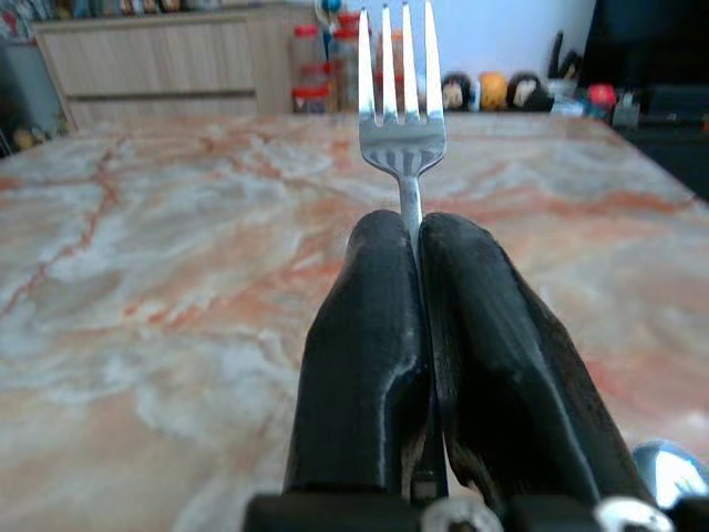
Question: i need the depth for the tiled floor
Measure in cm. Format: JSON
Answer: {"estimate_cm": null}

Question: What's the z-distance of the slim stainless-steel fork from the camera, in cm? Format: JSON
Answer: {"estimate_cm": 12.1}

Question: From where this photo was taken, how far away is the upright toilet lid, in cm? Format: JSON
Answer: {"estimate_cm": null}

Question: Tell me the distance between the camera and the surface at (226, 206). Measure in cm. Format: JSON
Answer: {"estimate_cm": 43.6}

